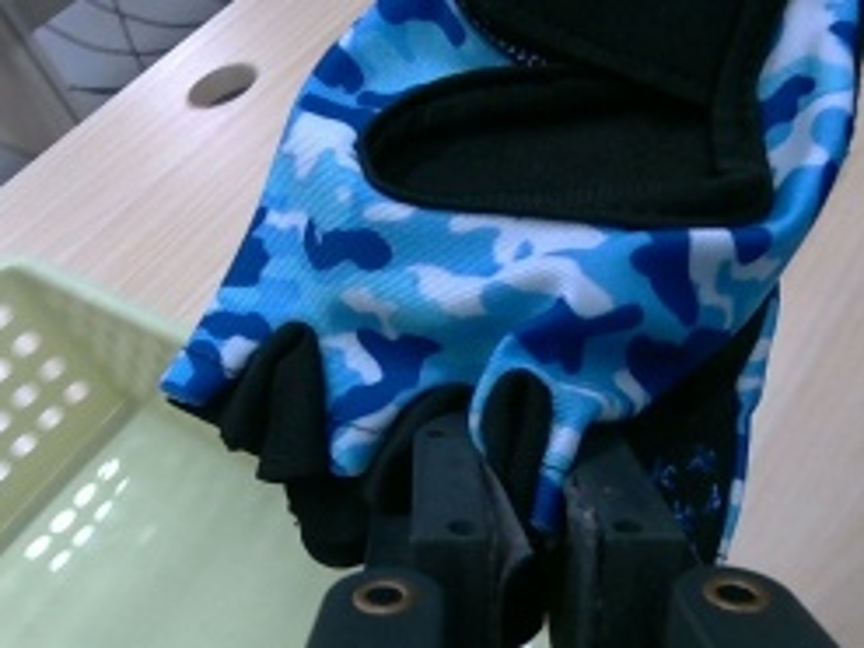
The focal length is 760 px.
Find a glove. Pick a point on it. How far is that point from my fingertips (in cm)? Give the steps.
Where the fingertips would meet: at (516, 471), depth ≈ 11.4 cm
Glove: at (550, 176), depth ≈ 9.5 cm
Ahead = object depth - fingertip depth = 9.5 - 11.4 = -1.9 cm
Right of the fingertips ≈ 0.3 cm
Down from the fingertips ≈ -3.8 cm
Distance = √(ahead² + right² + down²) = √((-1.9)² + 0.3² + (-3.8)²) = 4.3 cm
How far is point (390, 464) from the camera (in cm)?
9.6
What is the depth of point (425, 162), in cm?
9.9
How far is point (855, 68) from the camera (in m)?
0.103
